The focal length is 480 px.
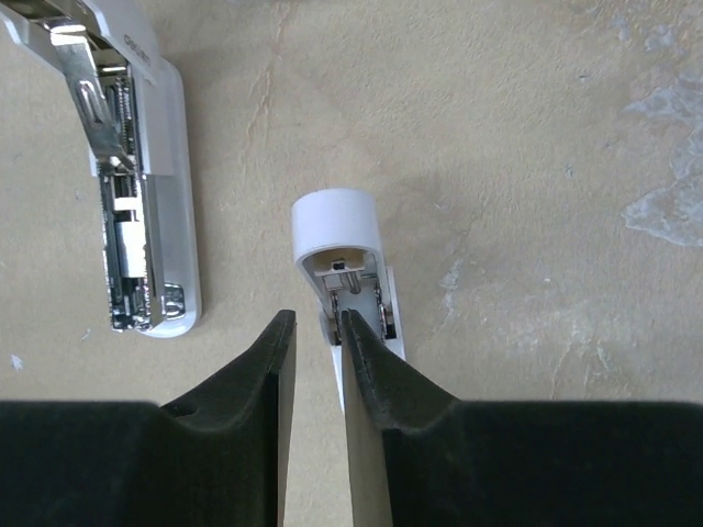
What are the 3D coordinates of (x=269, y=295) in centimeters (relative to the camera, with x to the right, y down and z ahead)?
(-3.3, 1.3, 18.8)

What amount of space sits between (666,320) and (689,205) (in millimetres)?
42

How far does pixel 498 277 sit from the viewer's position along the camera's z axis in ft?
0.60

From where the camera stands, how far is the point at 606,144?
6.81 inches

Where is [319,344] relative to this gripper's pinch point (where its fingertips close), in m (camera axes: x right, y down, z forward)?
(-0.003, 0.015, 0.041)

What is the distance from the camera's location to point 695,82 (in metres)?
0.17

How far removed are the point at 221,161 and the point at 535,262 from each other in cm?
12.4

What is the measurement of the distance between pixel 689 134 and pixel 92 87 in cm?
19.6

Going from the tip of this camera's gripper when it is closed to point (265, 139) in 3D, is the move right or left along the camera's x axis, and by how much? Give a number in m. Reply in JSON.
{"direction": "left", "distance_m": 0.022}

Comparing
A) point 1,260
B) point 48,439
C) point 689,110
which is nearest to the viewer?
point 48,439

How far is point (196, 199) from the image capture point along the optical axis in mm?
183

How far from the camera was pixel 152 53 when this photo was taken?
151 millimetres

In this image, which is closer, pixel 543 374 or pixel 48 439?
pixel 48 439

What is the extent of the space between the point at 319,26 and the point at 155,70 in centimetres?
6.0

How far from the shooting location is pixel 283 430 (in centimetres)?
11.5

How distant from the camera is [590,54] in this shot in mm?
168

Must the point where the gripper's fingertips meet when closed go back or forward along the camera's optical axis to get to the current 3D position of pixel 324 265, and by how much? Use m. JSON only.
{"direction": "back", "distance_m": 0.025}

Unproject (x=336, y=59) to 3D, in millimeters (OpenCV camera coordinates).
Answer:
(-6, -73, 172)

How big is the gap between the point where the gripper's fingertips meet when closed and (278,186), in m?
0.06

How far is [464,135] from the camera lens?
0.17 meters

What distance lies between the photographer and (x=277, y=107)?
17.6cm

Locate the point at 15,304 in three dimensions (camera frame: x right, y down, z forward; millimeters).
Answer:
(-143, 18, 194)

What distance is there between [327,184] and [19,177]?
0.414ft

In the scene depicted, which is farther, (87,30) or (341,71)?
(341,71)

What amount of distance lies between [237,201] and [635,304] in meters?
0.15

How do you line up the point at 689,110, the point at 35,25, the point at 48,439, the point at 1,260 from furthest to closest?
1. the point at 1,260
2. the point at 689,110
3. the point at 35,25
4. the point at 48,439

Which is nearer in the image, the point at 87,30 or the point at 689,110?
the point at 87,30
